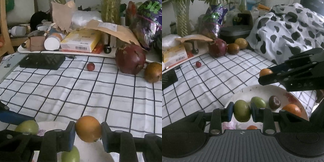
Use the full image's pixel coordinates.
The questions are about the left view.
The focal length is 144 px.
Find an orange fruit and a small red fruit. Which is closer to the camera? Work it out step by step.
Orange fruit: pixel (88, 128), depth ≈ 13.4 cm
Small red fruit: pixel (91, 66), depth ≈ 36.8 cm
Comparison: 13.4 < 36.8
Answer: orange fruit
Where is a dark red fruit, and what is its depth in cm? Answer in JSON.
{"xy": [130, 60], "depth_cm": 31.5}
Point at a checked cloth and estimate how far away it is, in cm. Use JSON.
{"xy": [90, 91], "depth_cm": 31.7}
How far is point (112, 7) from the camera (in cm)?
44.6
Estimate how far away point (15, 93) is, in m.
0.331
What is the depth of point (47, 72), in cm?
38.5
